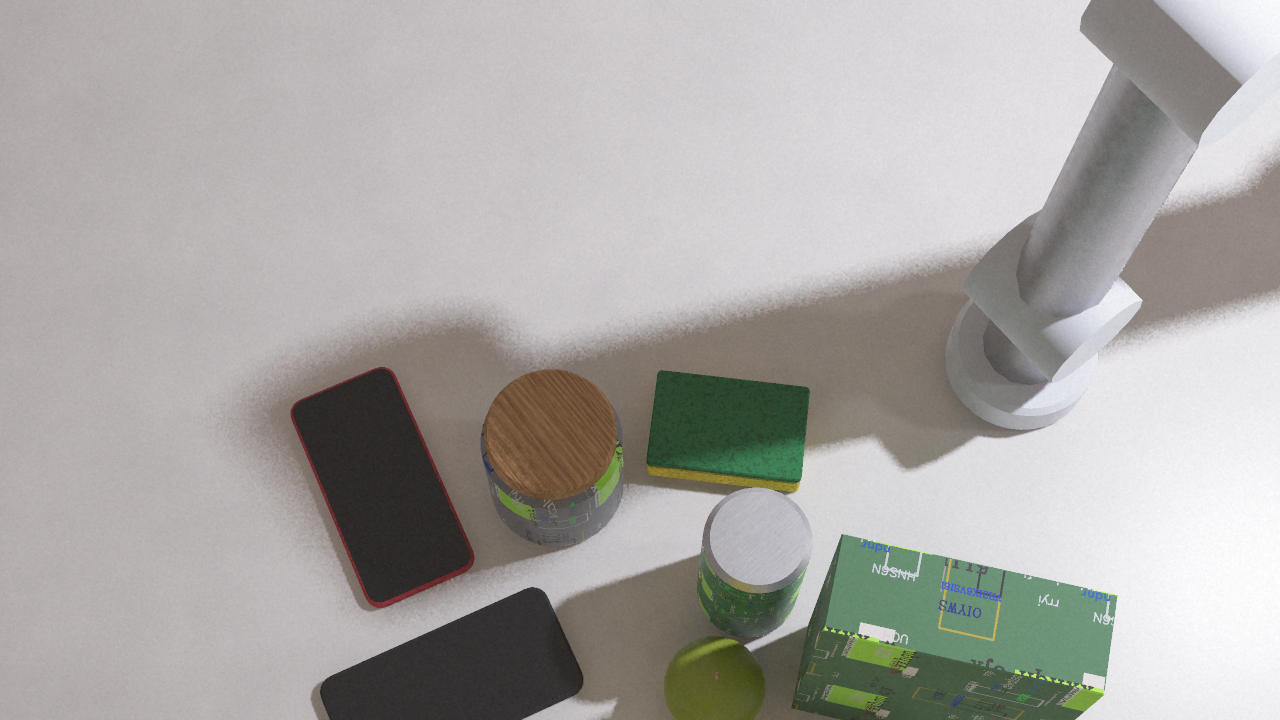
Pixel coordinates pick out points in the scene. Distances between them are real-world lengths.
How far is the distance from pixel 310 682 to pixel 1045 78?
68.3 cm

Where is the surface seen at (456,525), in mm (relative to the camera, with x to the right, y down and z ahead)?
(-122, 110, 1214)

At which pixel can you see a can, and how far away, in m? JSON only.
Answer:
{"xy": [753, 561], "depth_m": 1.088}

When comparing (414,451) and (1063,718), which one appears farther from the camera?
(414,451)

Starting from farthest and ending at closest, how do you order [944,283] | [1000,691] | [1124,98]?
[944,283]
[1000,691]
[1124,98]

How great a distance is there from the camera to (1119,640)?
47.02 inches

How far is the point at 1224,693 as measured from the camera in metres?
1.182

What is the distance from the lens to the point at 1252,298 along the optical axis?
1.286 meters

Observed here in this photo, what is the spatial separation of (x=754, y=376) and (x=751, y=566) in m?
0.209

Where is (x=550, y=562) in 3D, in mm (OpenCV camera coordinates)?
(-59, 135, 1213)

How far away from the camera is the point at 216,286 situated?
128.7 centimetres

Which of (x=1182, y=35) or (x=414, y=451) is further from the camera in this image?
(x=414, y=451)

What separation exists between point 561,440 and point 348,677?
213 millimetres

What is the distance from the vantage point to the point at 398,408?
124.5cm

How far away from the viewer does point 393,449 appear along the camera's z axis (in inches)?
48.57

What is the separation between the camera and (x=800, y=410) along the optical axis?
1225 mm

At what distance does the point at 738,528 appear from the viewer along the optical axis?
3.593 ft

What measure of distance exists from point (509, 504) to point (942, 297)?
351 mm
